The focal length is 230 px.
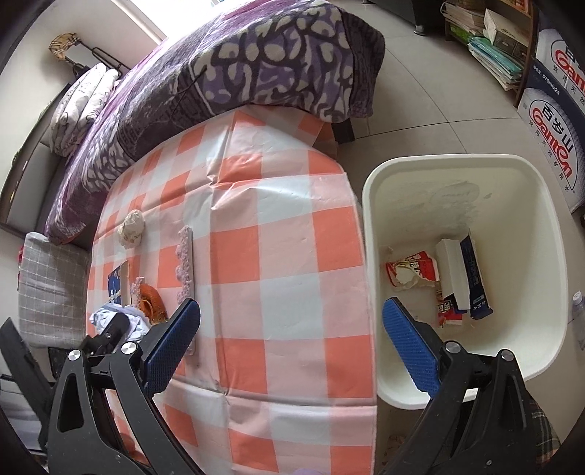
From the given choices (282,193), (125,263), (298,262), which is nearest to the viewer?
(298,262)

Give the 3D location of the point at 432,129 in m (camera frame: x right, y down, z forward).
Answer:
(0.360, -0.280, 0.449)

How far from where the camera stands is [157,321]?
0.231m

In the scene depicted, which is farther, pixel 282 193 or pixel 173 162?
pixel 173 162

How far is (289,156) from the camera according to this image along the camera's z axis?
0.265 meters

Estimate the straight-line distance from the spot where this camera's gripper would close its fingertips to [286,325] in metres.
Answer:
0.071

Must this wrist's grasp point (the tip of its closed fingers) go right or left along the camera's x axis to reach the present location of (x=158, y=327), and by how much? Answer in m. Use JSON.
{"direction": "left", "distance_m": 0.060}

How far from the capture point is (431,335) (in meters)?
0.072

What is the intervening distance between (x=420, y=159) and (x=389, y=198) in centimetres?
5.9

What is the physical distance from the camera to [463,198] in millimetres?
221

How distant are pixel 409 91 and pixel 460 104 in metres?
0.166

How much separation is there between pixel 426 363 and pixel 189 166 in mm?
347

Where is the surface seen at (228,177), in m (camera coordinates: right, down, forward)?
(-0.079, -0.076, 0.264)

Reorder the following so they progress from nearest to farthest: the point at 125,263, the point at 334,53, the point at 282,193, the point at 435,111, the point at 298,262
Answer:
the point at 298,262 < the point at 282,193 < the point at 334,53 < the point at 125,263 < the point at 435,111

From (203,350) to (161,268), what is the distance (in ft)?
0.431

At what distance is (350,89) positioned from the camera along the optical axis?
32.1cm

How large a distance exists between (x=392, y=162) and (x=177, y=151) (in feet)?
1.109

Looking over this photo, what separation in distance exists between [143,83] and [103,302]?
547mm

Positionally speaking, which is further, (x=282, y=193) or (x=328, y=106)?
(x=328, y=106)

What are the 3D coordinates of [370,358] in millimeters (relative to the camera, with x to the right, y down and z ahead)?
(61, 94, 151)

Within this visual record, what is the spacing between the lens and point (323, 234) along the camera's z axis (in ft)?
0.652

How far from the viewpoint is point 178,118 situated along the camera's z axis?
0.360m

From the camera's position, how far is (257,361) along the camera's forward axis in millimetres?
188

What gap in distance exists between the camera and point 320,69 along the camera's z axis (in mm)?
268

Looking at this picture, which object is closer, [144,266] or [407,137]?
[144,266]

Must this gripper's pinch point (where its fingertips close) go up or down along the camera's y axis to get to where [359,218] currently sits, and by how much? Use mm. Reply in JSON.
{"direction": "up", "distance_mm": 55}

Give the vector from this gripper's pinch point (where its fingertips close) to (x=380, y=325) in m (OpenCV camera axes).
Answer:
(0.068, 0.032, 0.030)
